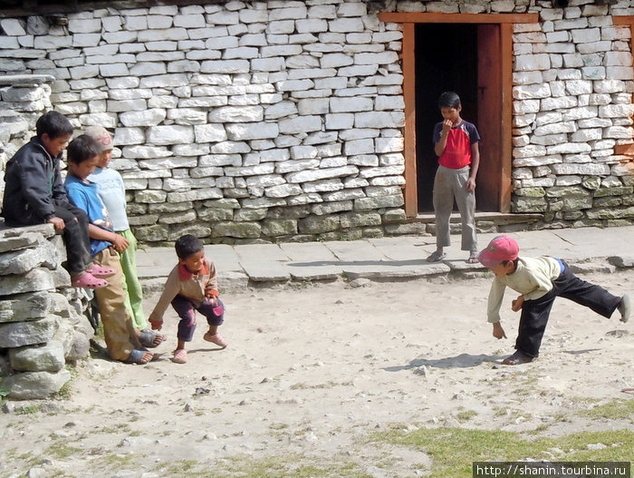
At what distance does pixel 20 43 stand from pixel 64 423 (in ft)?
16.4

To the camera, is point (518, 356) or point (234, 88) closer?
point (518, 356)

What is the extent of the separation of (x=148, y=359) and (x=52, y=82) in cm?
356

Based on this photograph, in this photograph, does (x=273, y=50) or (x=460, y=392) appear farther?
(x=273, y=50)

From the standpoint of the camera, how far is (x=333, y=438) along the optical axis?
4.78 meters

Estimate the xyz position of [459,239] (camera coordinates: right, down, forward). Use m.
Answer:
(1.50, 0.01, 9.71)

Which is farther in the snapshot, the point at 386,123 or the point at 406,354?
the point at 386,123

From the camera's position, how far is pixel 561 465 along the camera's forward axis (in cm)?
423

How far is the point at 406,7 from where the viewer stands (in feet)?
31.4

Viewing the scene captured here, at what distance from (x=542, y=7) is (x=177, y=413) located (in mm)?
6550

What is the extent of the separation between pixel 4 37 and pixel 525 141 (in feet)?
17.9

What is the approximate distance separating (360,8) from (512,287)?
178 inches

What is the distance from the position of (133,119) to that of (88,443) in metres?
5.00

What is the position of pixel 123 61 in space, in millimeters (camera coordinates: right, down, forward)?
(-1906, -1750, 9117)

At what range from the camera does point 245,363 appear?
250 inches

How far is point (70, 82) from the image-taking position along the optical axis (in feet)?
29.7

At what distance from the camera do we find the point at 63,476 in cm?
440

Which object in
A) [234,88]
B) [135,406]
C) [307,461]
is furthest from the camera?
[234,88]

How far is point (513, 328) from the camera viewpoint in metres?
6.98

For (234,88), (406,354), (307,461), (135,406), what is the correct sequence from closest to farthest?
(307,461) → (135,406) → (406,354) → (234,88)

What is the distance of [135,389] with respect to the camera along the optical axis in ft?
18.8

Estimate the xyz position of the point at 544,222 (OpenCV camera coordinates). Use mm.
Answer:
(2532, -181, 10281)

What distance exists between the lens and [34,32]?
891 centimetres
